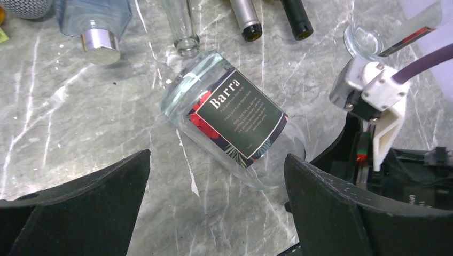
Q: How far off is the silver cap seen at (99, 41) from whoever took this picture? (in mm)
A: 227 mm
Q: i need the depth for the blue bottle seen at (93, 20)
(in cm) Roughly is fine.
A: 23 cm
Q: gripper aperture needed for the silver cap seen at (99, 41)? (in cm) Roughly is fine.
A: 3 cm
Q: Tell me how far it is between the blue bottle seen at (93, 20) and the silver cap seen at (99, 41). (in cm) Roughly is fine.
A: 2 cm
